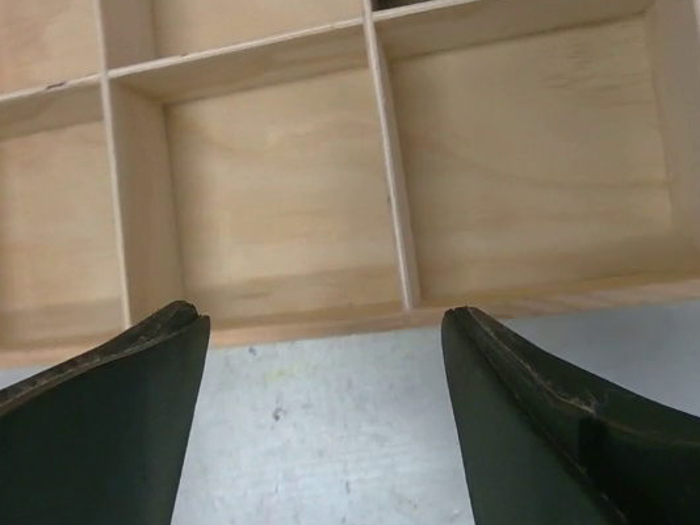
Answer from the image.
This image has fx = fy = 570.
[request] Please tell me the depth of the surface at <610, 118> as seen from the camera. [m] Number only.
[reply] 0.238
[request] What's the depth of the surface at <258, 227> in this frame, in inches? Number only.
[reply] 10.4
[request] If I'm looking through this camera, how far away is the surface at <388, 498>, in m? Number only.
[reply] 0.258
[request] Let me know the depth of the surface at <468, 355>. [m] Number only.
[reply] 0.126
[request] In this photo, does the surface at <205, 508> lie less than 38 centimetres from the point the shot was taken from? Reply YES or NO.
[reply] YES
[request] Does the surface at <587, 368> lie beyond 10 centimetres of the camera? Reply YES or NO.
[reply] YES
